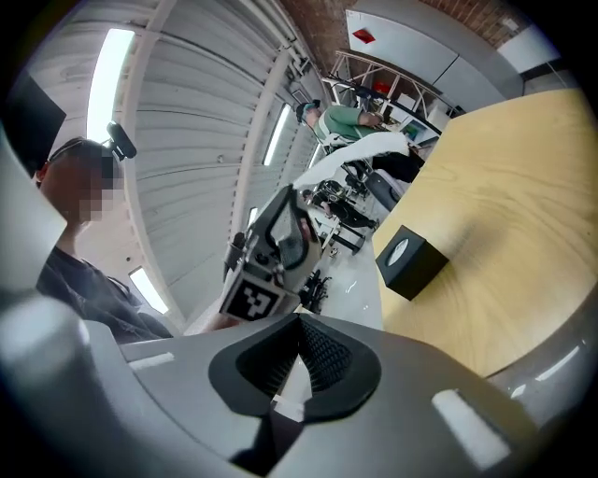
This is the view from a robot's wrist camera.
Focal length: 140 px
[INFO] true distance the tissue box at (411, 259) to the point at (359, 296): 2.07 metres
[INFO] the tissue box at (411, 259) camera range: 0.21 metres
[INFO] depth of the point at (289, 126): 2.89 metres
[INFO] the point at (250, 177) distance to camera: 2.65 metres
[INFO] depth reading for the point at (359, 296): 1.98 metres
[INFO] the point at (205, 241) depth: 2.59 metres
[INFO] the point at (205, 241) to the point at (207, 292) straight line: 1.84 metres
